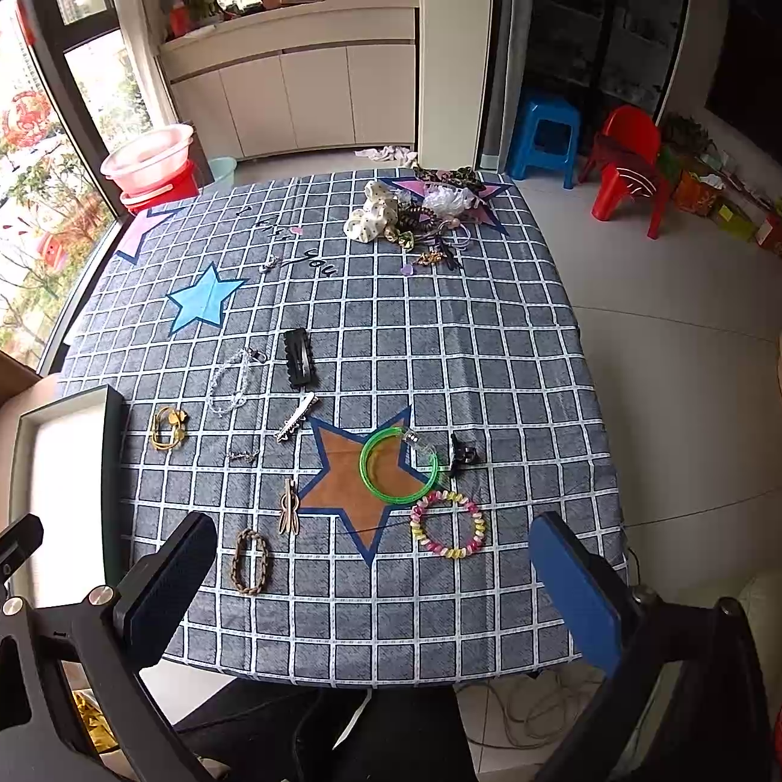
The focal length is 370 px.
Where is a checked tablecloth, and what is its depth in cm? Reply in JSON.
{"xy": [441, 373], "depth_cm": 40.5}
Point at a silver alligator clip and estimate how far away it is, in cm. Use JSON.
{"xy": [296, 415], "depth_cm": 38.5}
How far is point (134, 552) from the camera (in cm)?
33.4
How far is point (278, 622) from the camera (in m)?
0.307
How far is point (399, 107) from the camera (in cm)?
127.9
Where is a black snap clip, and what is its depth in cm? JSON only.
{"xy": [299, 357], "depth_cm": 41.6}
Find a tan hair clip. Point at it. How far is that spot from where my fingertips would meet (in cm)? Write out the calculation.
Where the fingertips would meet: pixel (374, 512), depth ≈ 12.9 cm
Tan hair clip: pixel (289, 507), depth ≈ 35.1 cm
Forward = object depth - fingertip depth = 35.1 - 12.9 = 22.2 cm
Right of the fingertips ≈ -8.1 cm
Down from the fingertips ≈ 5.9 cm
Distance = √(forward² + right² + down²) = √(22.2² + (-8.1)² + 5.9²) = 24.4 cm
